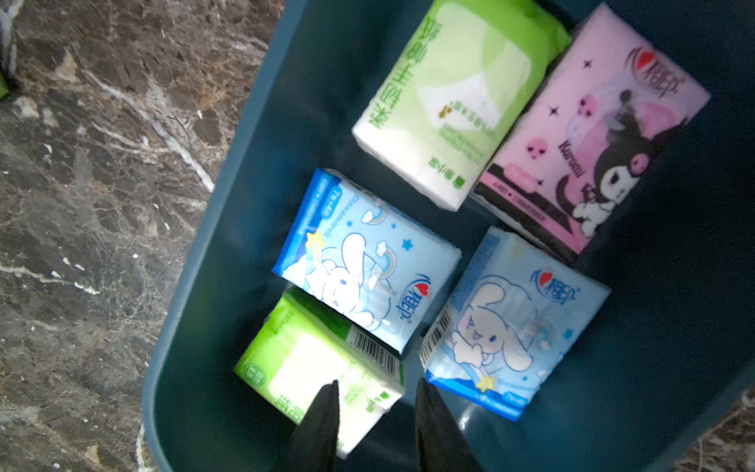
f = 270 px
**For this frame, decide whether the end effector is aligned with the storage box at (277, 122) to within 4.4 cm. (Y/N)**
N

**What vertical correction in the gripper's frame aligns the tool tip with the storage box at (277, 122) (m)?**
0.082 m up

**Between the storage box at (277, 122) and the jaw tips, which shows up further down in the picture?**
the jaw tips

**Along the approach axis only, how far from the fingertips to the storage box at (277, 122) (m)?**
0.028 m

